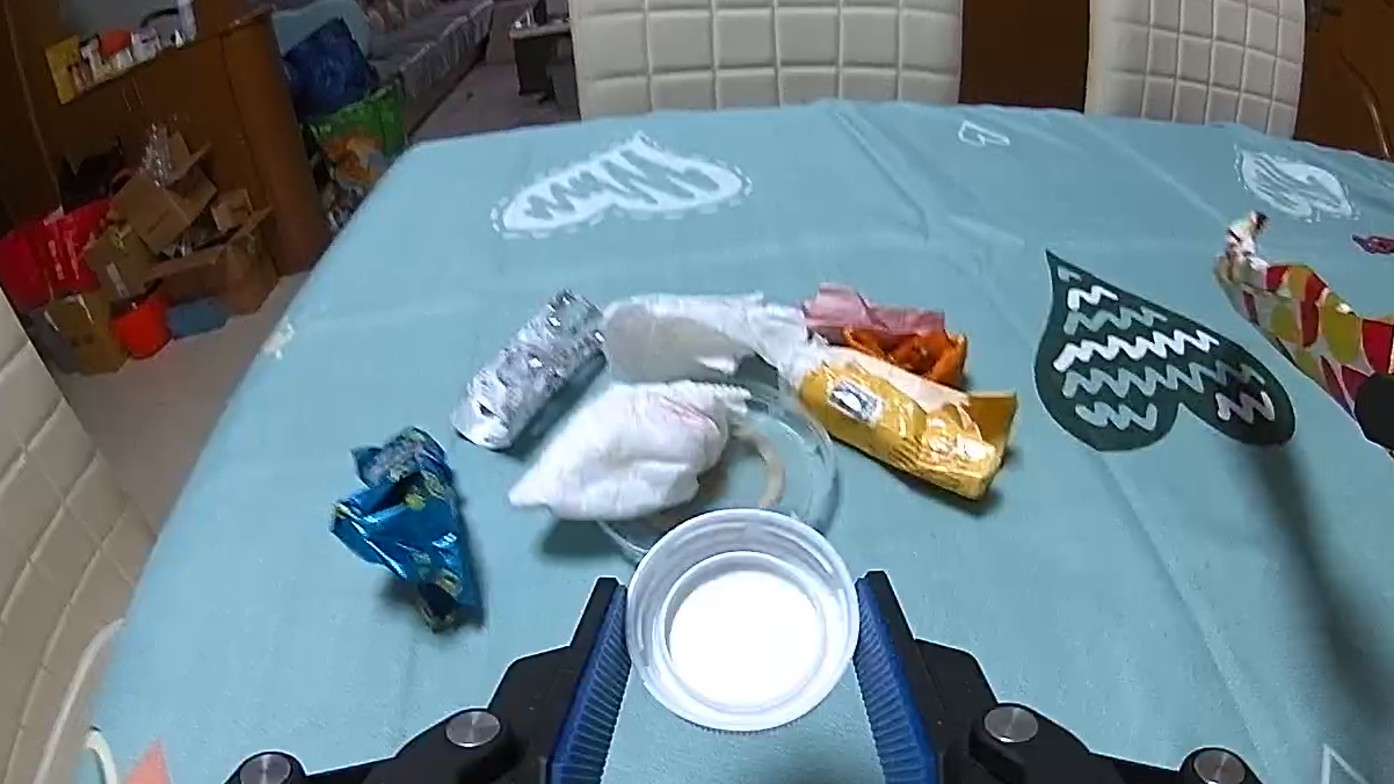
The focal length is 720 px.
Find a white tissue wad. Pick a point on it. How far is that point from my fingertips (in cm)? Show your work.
Where the fingertips would meet: pixel (740, 598), depth ≈ 13.1 cm
White tissue wad: pixel (634, 448), depth ≈ 22.9 cm
Ahead = object depth - fingertip depth = 22.9 - 13.1 = 9.8 cm
Right of the fingertips ≈ -3.4 cm
Down from the fingertips ≈ -2.3 cm
Straight-line distance = sqrt(ahead^2 + right^2 + down^2) = sqrt(9.8^2 + (-3.4)^2 + (-2.3)^2) = 10.6 cm
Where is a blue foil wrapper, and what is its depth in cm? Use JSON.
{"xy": [403, 522], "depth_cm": 20.0}
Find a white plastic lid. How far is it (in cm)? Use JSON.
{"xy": [743, 600], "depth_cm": 12.6}
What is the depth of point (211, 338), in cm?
173.4
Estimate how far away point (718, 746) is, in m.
0.182
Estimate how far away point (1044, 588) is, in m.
0.216
